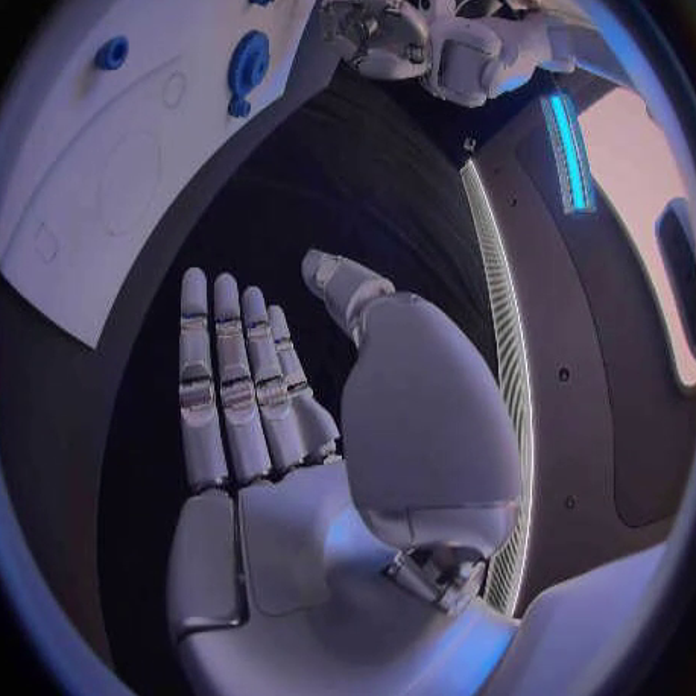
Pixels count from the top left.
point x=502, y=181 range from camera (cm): 171
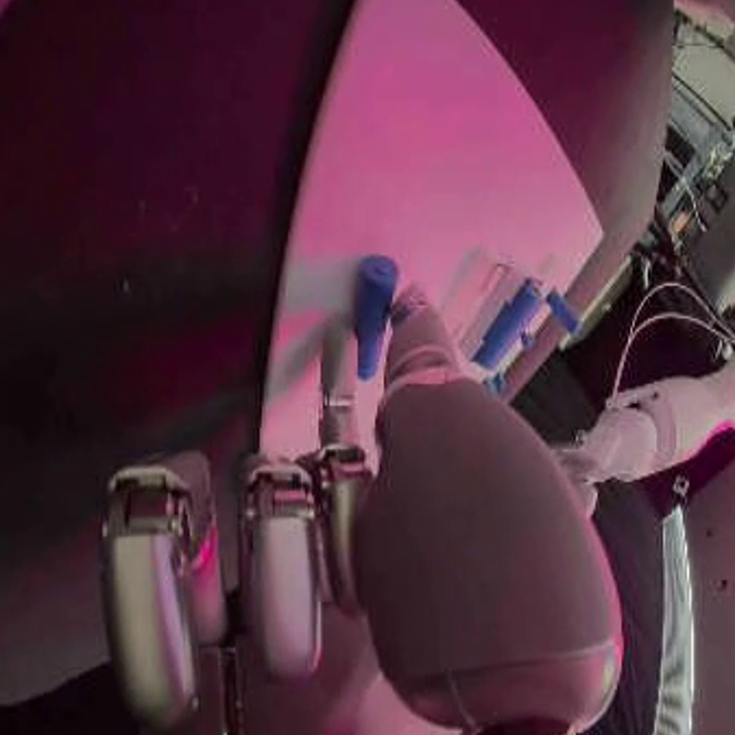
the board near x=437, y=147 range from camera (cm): 10
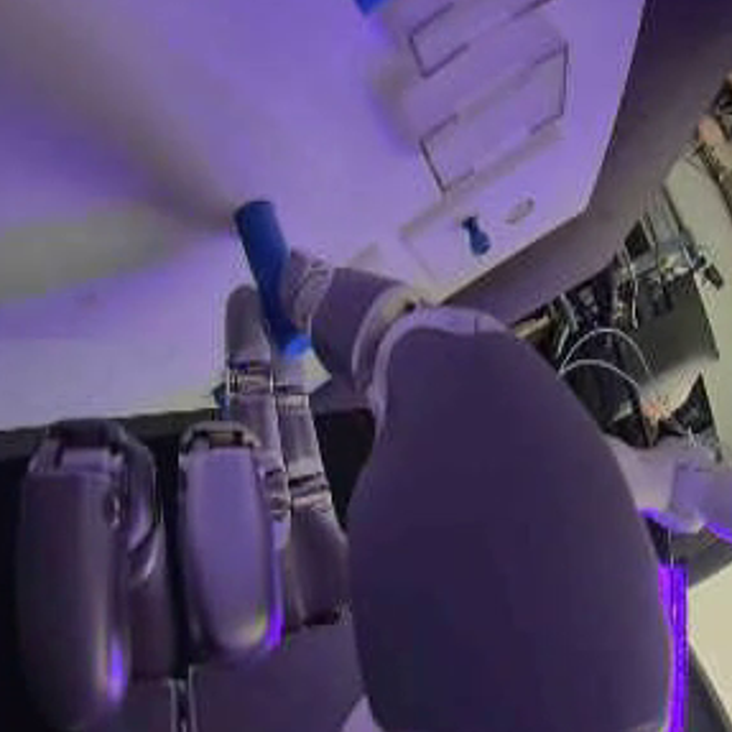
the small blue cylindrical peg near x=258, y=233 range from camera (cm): 12
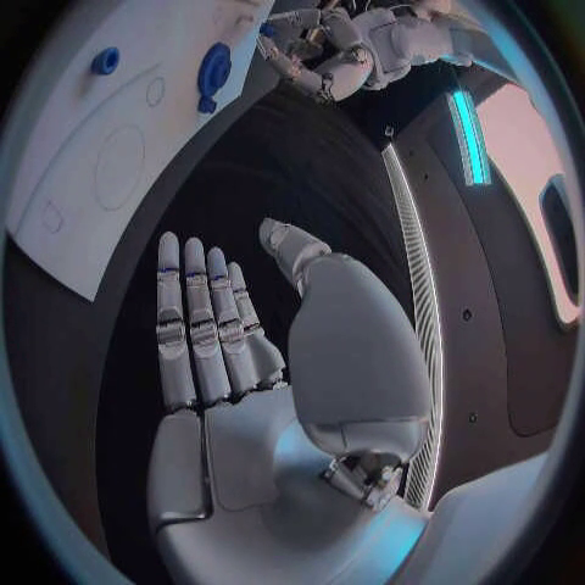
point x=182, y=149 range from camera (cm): 17
